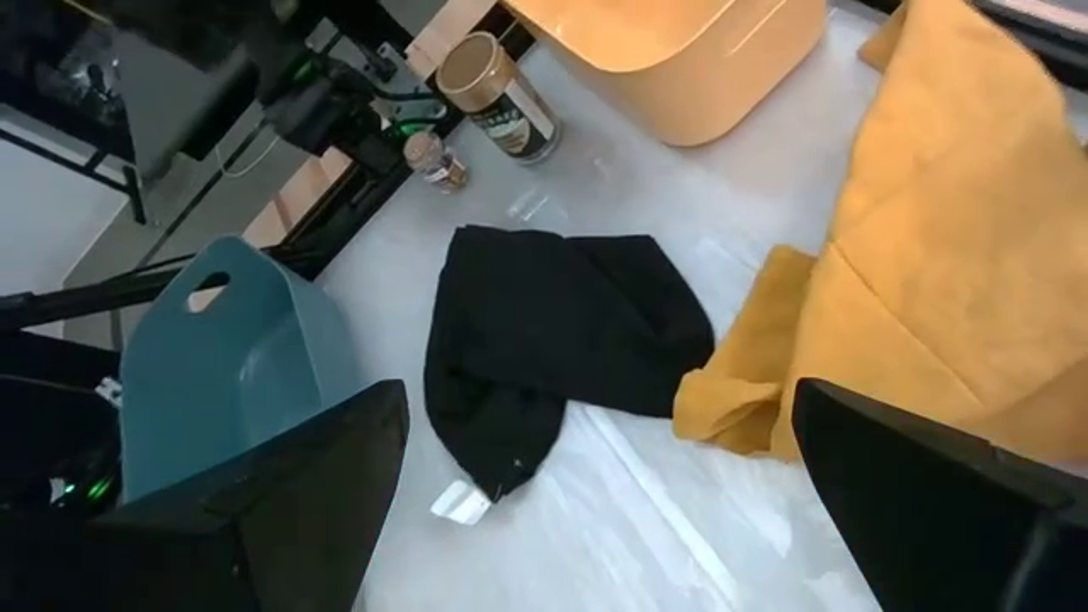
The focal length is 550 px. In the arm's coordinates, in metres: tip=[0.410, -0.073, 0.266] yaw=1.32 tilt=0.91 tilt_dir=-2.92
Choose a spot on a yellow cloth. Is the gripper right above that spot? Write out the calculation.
Yellow cloth: pixel (930, 315)
Spot straight below the gripper: (800, 503)
Offset right in the picture: about 0.083 m
Offset up in the picture: about 0.086 m
Picture right, in the arm's axes = (cos(yaw), sin(yaw)) = (cos(1.32), sin(1.32)) = (0.248, 0.969)
Picture up, in the arm's axes = (-sin(yaw), cos(yaw)) = (-0.969, 0.248)
Move = offset right * picture right + offset up * picture up = 0.083 * (0.248, 0.969) + 0.086 * (-0.969, 0.248) = (-0.063, 0.102) m
Goal = tip + move = (0.410, -0.073) + (-0.063, 0.102) = (0.347, 0.029) m
Length of the move = sqrt((-0.063)^2 + 0.102^2) = 0.120 m
Lined up (within 0.02 m)? 0.120 >= 0.02, so no
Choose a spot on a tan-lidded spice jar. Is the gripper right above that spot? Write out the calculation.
Tan-lidded spice jar: pixel (485, 85)
Spot straight below the gripper: (800, 503)
Offset right in the picture: about -0.163 m
Offset up in the picture: about 0.306 m
Picture right, in the arm's axes = (cos(yaw), sin(yaw)) = (cos(1.32), sin(1.32)) = (0.248, 0.969)
Picture up, in the arm's axes = (-sin(yaw), cos(yaw)) = (-0.969, 0.248)
Move = offset right * picture right + offset up * picture up = -0.163 * (0.248, 0.969) + 0.306 * (-0.969, 0.248) = (-0.337, -0.082) m
Goal = tip + move = (0.410, -0.073) + (-0.337, -0.082) = (0.073, -0.155) m
Length of the move = sqrt((-0.337)^2 + (-0.082)^2) = 0.347 m
Lined up (within 0.02 m)? 0.347 >= 0.02, so no
